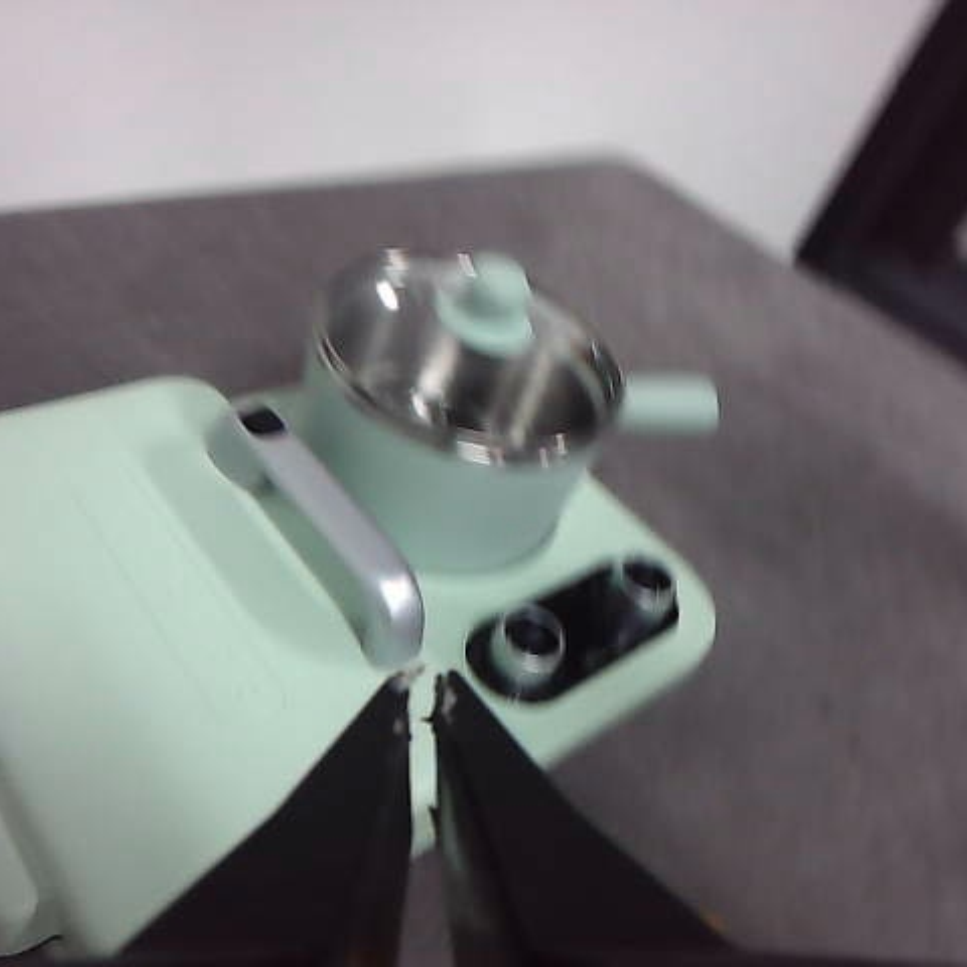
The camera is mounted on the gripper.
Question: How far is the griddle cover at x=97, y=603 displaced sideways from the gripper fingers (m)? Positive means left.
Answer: +0.131

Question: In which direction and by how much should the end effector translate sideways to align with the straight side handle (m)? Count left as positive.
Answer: -0.132

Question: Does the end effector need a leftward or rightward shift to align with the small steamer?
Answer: right

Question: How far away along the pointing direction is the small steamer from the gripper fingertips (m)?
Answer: 0.273

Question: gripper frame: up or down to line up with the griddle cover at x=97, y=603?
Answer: down

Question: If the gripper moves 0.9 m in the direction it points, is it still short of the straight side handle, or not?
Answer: no

